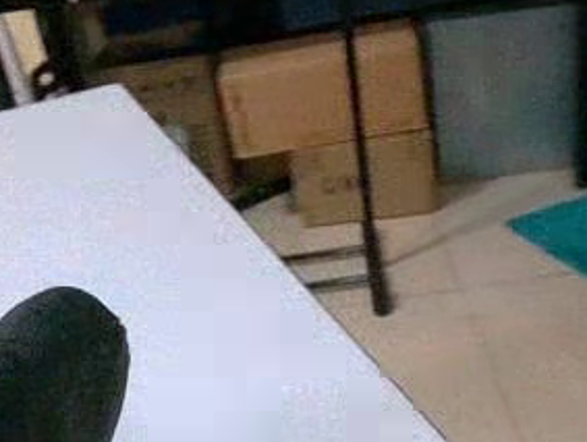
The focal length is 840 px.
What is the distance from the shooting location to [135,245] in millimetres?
446

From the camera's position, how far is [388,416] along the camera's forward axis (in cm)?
28.6

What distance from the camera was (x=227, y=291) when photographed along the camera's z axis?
1.265 feet

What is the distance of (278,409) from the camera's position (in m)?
0.299

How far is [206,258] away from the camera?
1.378 feet

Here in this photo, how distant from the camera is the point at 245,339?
346 millimetres

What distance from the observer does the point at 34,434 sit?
77 millimetres

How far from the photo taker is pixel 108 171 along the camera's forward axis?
0.549 meters

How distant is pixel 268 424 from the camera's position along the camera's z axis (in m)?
0.293
